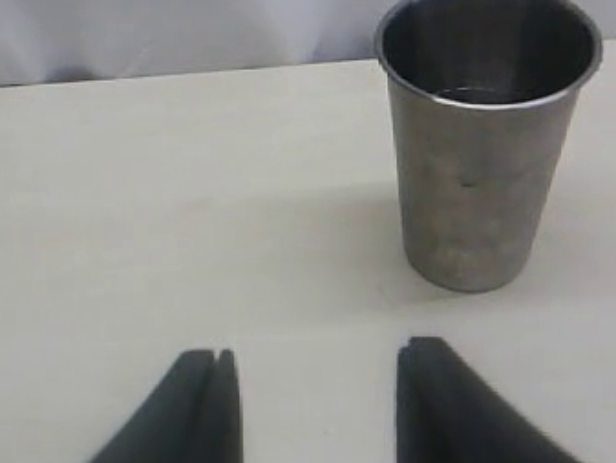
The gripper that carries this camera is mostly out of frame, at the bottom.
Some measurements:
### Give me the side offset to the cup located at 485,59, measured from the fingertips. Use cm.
8.1 cm to the right, approximately.

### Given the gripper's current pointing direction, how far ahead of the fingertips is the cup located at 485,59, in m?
0.311 m more.

